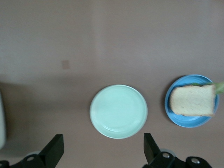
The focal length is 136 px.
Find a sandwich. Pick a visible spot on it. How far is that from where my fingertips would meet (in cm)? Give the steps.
Where the fingertips would meet: at (104, 136), depth: about 16.4 cm
Sandwich: at (192, 101), depth: about 46.0 cm
Forward = object depth - fingertip depth = 46.0 - 16.4 = 29.6 cm
Right of the fingertips: about 28.2 cm
Down from the fingertips: about -0.9 cm
Straight-line distance = sqrt(forward^2 + right^2 + down^2) = sqrt(29.6^2 + 28.2^2 + (-0.9)^2) = 40.9 cm
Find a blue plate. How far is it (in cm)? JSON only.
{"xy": [185, 121], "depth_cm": 50.9}
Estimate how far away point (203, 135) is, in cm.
53.8
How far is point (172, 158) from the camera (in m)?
0.101
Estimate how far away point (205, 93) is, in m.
0.445
